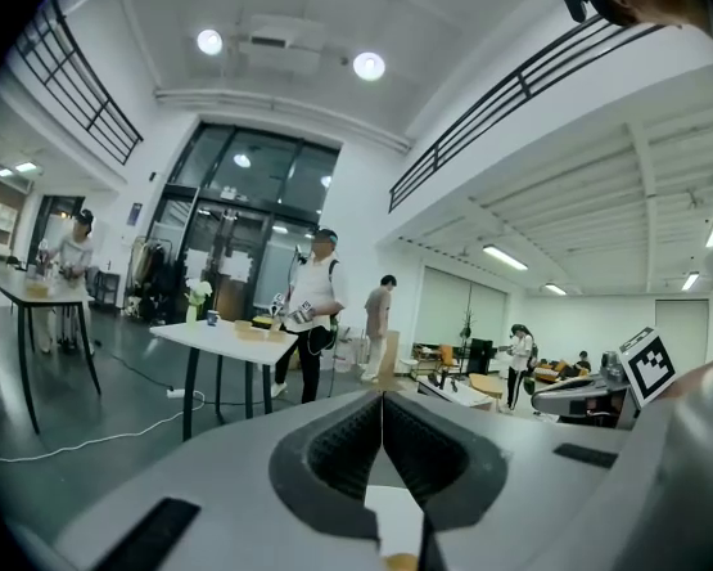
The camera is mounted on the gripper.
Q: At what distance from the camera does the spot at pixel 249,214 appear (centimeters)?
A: 341.3 cm.
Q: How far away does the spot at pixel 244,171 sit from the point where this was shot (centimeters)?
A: 346.6 cm.
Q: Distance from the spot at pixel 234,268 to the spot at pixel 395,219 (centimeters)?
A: 294.2 cm.
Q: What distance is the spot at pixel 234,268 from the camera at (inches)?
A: 130.0 in.
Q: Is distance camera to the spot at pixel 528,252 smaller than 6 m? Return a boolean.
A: True
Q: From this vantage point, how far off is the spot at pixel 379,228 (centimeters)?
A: 372.9 cm.
